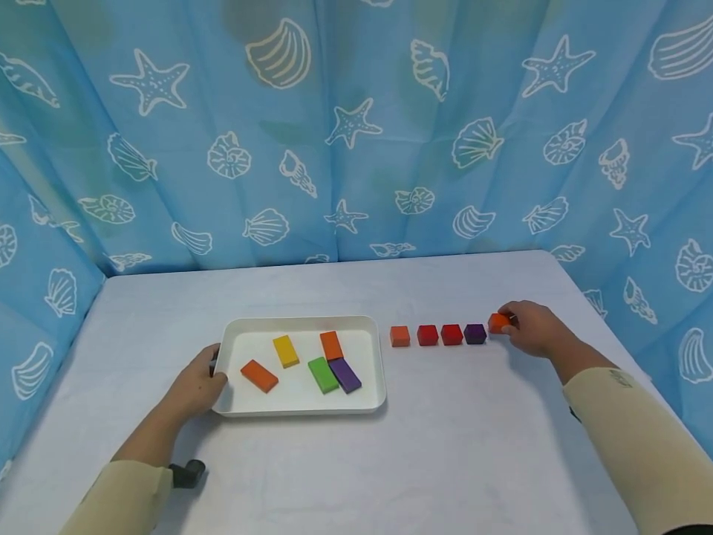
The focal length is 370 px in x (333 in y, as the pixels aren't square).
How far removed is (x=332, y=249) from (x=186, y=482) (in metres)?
0.510

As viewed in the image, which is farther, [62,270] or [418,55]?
[62,270]

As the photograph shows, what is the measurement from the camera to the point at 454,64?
0.546m

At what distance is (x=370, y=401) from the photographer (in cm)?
59.0

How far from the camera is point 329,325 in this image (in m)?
0.693

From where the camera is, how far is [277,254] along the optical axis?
2.661 ft

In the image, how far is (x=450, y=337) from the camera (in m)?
0.676

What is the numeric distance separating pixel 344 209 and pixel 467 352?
38.0cm

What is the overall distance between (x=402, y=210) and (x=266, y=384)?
1.443ft

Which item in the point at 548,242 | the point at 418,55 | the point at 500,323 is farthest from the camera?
the point at 548,242

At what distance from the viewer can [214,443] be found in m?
0.533

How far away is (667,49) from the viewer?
58.7 cm

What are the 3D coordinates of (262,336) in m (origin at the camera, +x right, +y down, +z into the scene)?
(-0.172, 0.139, 0.663)

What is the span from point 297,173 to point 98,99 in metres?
0.315

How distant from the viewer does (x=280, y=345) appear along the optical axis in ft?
2.120

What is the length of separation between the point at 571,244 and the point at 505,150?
343mm

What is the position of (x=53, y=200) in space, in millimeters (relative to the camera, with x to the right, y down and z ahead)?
(-562, -137, 661)

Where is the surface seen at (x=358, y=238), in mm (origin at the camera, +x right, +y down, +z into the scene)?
(3, -70, 795)

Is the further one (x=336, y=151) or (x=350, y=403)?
(x=336, y=151)

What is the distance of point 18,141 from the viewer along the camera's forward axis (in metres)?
0.577

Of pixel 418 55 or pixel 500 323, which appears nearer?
pixel 418 55

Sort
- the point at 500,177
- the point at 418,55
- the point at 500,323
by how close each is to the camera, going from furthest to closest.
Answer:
the point at 500,177
the point at 500,323
the point at 418,55

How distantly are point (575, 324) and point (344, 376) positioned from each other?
440mm
